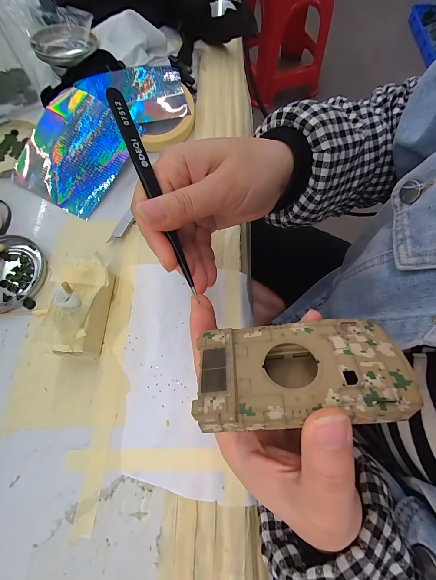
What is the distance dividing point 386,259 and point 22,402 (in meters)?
0.320

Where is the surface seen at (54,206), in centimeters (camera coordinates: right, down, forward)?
(-17.8, -9.0, 28.3)

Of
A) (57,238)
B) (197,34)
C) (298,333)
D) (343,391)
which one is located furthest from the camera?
(197,34)

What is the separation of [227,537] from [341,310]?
20.7 centimetres

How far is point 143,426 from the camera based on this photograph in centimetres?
20.8

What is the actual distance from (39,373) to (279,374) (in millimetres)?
205

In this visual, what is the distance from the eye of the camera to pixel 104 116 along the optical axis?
11.43 inches

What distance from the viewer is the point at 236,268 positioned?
254 mm

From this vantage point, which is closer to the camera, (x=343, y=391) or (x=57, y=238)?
(x=343, y=391)

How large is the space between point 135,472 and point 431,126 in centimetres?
35.2

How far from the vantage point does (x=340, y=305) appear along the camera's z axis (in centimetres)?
26.5

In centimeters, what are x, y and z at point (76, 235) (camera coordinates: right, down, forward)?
(-14.7, -5.7, 27.0)

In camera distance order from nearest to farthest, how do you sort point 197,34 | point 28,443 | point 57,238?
point 28,443 → point 57,238 → point 197,34

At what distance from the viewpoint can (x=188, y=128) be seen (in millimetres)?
304

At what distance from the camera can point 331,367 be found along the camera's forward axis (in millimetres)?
120

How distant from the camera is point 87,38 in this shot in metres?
0.352

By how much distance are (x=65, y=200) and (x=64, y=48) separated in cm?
22.4

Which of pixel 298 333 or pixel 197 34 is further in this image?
pixel 197 34

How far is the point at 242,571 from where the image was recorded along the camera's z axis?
17.2 centimetres

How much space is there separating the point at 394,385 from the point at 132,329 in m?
0.196

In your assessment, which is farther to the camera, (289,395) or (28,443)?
(28,443)

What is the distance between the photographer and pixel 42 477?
0.198 m

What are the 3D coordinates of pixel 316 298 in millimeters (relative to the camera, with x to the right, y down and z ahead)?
(164, 14, 434)
